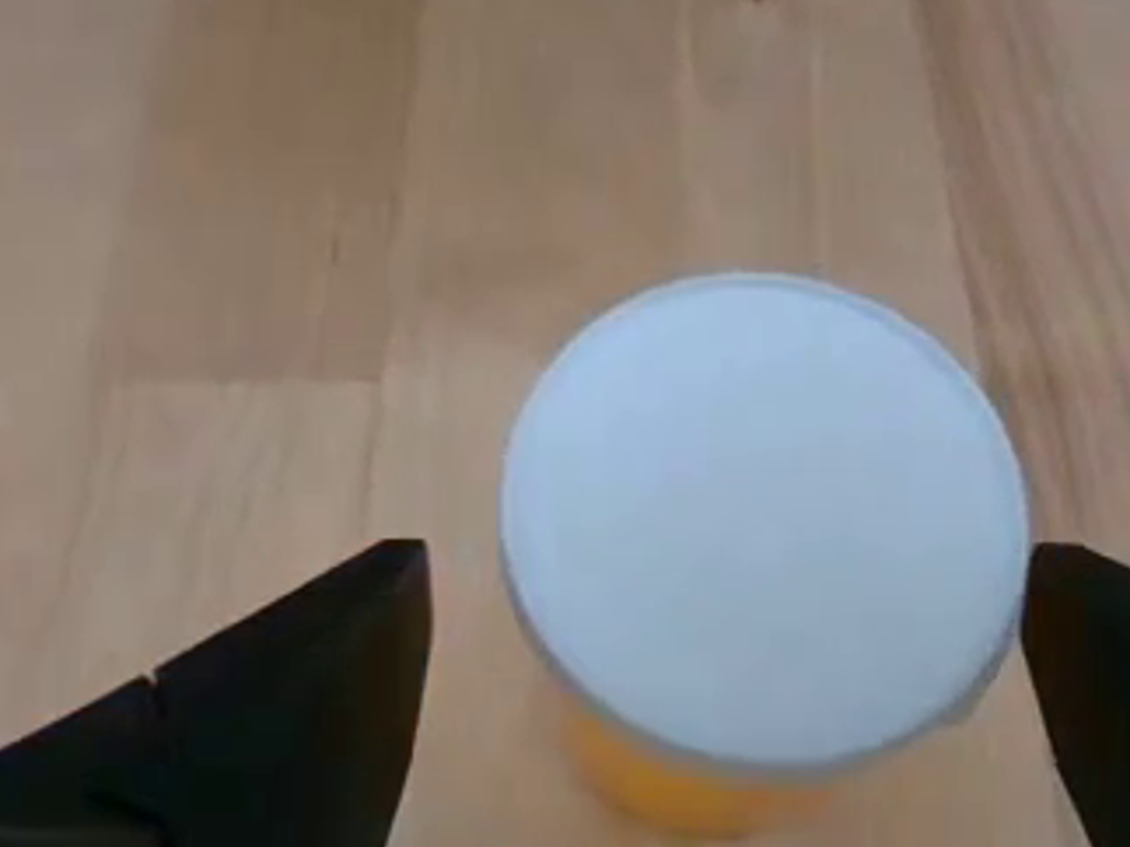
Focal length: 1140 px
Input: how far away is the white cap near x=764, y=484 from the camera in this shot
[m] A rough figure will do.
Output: About 0.09 m.
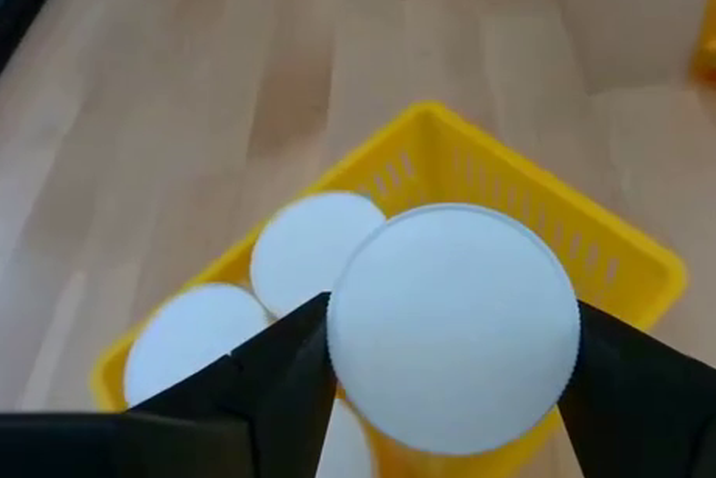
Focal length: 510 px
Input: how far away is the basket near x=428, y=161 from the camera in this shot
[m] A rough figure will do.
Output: About 0.20 m.
